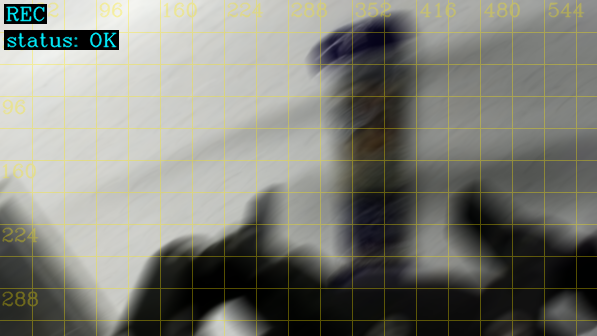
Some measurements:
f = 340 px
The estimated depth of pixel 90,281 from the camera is 10.5 inches.
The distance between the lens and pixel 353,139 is 7.3 inches.
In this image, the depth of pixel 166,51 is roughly 7.6 inches.
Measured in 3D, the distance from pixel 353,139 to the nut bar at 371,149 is 0.4 inches.
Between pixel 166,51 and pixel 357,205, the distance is 5.5 inches.
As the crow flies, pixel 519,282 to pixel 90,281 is 11.5 inches.
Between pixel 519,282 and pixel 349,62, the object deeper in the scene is pixel 349,62.
